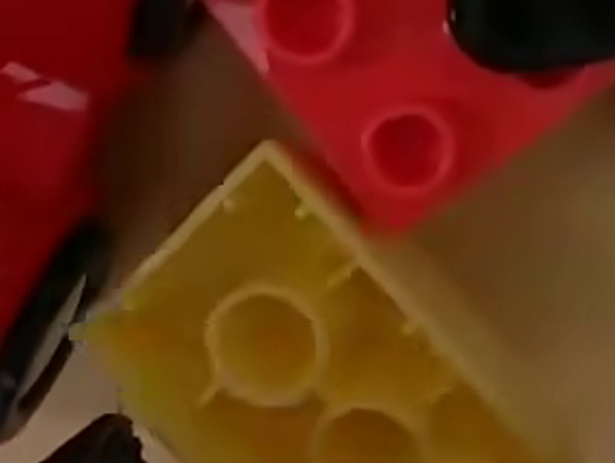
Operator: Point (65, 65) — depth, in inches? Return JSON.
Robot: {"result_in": 3.3}
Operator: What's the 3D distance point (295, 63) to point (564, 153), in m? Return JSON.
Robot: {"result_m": 0.044}
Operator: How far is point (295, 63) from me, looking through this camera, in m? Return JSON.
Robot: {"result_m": 0.077}
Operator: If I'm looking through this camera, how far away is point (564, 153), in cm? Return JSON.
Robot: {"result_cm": 10.5}
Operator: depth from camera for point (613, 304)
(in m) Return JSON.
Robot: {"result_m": 0.111}
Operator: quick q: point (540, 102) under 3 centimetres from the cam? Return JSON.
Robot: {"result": false}
